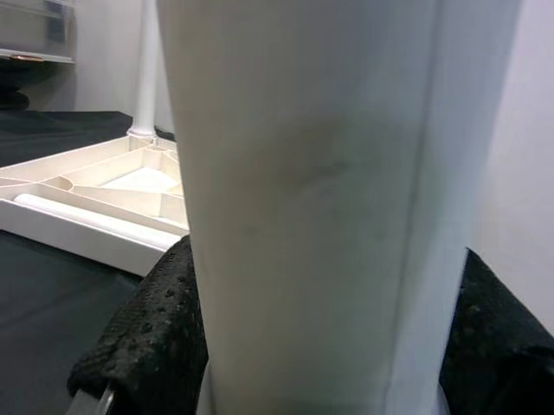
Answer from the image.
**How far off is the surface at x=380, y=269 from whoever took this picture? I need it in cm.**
5.9

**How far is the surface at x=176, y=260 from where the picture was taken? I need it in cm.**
7.5

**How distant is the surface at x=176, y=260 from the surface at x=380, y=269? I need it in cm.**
4.2

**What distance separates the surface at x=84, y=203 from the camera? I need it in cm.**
36.9

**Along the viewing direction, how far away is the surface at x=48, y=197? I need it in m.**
0.372

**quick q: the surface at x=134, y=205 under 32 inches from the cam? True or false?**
true

